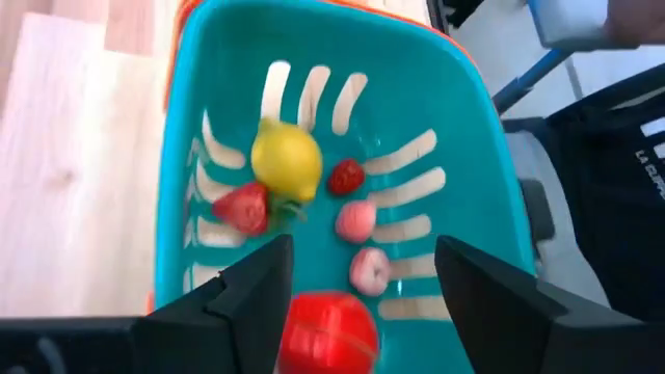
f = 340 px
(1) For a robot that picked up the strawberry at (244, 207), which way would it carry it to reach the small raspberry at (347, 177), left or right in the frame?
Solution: right
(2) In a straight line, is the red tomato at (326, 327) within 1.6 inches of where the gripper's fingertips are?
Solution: no
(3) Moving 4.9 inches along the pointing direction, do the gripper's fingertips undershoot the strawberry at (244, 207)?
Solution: no
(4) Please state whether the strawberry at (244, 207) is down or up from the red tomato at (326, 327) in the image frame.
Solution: up
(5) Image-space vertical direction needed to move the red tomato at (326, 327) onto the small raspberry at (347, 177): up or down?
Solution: up
